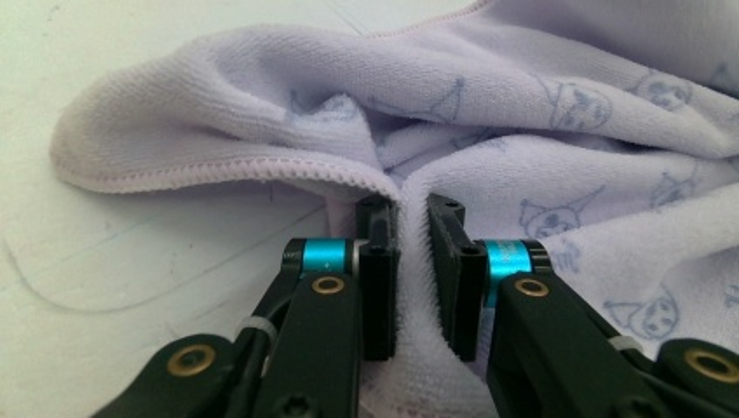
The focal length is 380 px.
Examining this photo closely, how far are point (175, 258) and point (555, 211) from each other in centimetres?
11.0

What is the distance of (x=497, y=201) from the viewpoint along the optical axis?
0.350 feet

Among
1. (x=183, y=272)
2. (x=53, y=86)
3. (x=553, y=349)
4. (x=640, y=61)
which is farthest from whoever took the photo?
(x=640, y=61)

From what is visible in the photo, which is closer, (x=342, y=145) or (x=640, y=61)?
(x=342, y=145)

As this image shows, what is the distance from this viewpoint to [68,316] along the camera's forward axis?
9.5 cm

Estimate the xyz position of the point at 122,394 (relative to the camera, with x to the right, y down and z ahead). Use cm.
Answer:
(-3.3, 2.5, 5.0)

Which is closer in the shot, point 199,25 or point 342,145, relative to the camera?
point 342,145

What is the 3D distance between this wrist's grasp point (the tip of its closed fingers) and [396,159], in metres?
0.02

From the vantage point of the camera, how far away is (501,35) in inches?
6.34

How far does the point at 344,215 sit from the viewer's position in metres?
0.10

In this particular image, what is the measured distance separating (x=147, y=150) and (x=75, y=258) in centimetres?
3.9

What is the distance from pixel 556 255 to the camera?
0.334 feet

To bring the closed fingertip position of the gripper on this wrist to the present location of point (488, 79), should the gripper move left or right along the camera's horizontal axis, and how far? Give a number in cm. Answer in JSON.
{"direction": "right", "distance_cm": 2.4}

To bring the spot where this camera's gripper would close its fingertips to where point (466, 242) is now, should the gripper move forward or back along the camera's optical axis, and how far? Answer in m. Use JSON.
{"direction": "back", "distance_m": 0.033}

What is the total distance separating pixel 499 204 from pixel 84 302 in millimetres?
114

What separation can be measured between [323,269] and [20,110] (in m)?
0.12

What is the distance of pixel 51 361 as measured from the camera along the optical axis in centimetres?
9.0

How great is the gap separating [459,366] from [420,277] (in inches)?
0.84

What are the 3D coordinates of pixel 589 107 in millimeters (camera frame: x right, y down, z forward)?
(68, -32, 116)

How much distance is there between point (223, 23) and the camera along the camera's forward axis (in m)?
0.16

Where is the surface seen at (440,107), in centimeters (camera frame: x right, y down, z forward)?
(2.0, -2.9, 10.6)

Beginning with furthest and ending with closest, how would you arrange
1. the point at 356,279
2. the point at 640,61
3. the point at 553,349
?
1. the point at 640,61
2. the point at 356,279
3. the point at 553,349

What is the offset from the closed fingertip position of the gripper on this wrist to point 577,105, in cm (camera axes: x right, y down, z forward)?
(5.4, -3.9, 0.1)

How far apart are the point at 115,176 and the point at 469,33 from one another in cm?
14.3

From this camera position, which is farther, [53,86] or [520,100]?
[53,86]

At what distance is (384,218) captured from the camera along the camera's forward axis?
0.290 feet

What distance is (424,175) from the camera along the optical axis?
10.5 cm
